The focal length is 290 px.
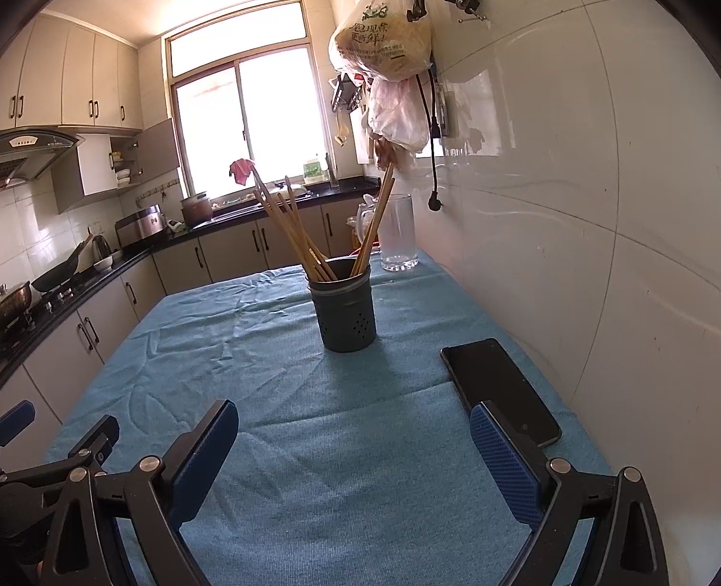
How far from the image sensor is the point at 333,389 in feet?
1.015

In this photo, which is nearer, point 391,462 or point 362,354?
point 391,462

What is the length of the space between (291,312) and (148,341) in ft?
1.011

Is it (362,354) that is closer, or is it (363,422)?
(363,422)

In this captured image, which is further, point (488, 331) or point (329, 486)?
point (488, 331)

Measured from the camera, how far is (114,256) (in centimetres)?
135.6

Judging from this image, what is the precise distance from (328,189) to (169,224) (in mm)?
1201

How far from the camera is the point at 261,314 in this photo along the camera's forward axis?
50.3cm

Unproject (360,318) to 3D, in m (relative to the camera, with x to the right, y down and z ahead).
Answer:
(0.000, 0.031, 0.356)

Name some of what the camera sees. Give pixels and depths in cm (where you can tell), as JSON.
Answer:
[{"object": "phone", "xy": [497, 385], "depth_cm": 26.5}, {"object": "wall tiles", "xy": [598, 179]}, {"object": "chopsticks", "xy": [291, 232], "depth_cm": 35.4}, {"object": "utensil holder", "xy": [347, 308], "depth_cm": 34.3}]

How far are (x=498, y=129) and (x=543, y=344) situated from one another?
39.0 centimetres

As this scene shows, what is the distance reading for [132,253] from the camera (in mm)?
1374

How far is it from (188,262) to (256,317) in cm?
135.6

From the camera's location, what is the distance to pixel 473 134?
513 mm

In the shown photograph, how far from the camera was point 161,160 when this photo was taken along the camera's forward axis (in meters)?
1.682

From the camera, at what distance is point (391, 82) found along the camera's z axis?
0.662 metres

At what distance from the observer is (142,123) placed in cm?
150.5

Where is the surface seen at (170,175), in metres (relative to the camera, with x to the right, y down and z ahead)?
(-1.419, -0.923, 1.754)
